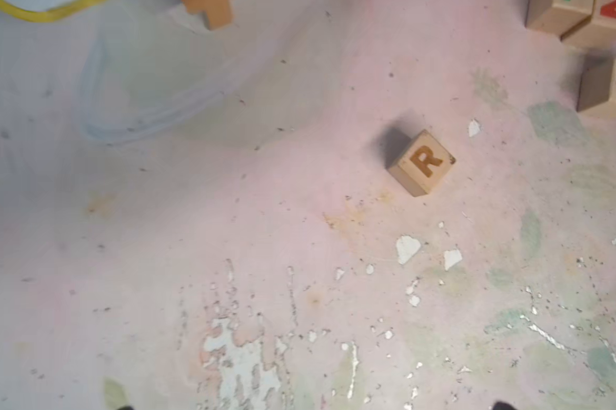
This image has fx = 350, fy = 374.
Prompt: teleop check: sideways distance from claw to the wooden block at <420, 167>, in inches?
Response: Right: 2.9 in

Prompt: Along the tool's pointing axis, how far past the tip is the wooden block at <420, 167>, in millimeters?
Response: Roughly 165 mm

